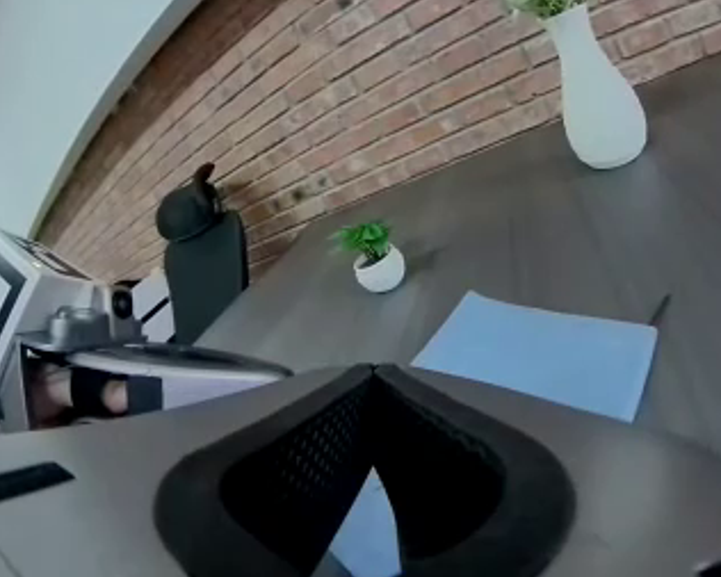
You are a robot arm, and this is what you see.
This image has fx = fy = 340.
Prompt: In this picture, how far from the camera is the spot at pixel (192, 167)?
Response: 102.6cm

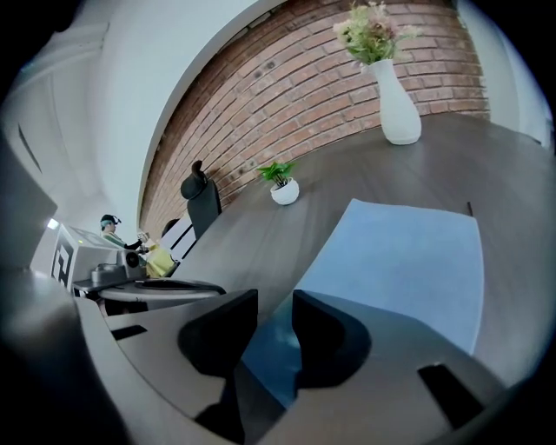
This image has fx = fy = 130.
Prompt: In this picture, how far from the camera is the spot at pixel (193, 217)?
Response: 87.5cm

